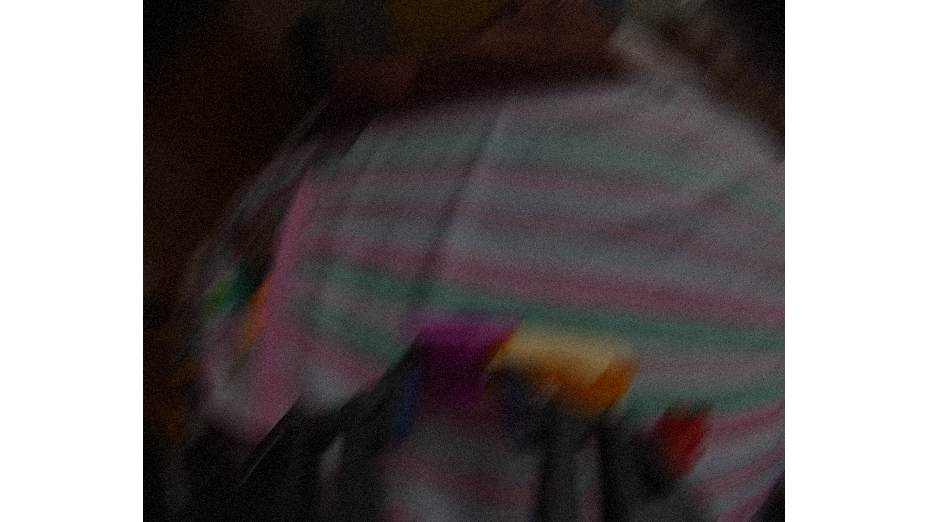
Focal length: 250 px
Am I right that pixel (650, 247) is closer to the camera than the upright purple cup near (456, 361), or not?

no

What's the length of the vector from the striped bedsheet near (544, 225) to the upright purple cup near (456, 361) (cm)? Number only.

11.4

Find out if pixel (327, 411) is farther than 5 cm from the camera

yes

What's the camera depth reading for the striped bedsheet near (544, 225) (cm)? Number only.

16.2

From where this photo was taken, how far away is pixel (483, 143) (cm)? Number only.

21.0

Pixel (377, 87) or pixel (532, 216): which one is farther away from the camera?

pixel (377, 87)

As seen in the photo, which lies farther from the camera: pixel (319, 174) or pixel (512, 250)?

pixel (319, 174)

